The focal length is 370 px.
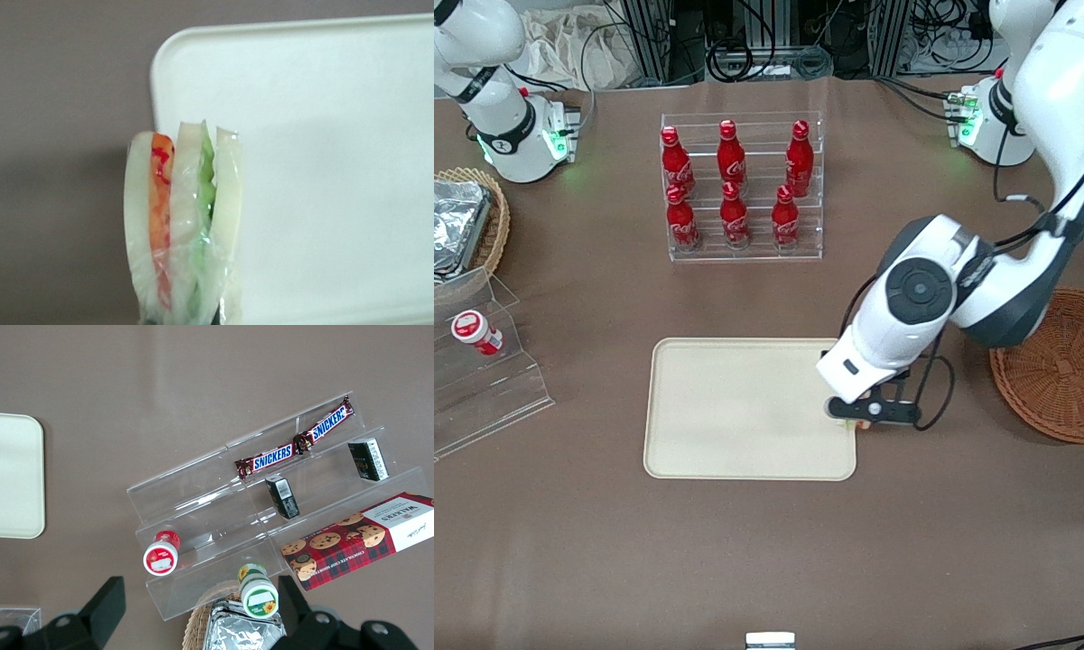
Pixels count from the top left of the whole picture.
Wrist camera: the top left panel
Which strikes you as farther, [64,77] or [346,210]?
[346,210]

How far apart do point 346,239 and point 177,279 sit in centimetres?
22.9

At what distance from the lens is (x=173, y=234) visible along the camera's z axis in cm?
13.3

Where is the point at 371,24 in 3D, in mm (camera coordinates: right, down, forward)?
(123, -110, 288)

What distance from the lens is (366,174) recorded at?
1.007 ft

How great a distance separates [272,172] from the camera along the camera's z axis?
0.302 m

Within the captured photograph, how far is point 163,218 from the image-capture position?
138 mm

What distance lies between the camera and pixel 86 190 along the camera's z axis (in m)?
0.300

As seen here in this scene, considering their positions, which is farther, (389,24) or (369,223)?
(369,223)

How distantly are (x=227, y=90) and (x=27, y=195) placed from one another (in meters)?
0.177

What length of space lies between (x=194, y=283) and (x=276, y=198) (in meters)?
0.190

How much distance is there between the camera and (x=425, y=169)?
309mm

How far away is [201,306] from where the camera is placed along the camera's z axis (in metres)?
0.121

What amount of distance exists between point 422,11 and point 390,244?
0.645ft

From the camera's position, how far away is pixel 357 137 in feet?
0.989

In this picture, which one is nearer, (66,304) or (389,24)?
(389,24)

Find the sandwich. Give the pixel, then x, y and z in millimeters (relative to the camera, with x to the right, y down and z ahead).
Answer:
(183, 228), at (-12, 24, 134)

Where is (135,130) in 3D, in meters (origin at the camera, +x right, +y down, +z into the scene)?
(-0.063, -0.025, 0.294)
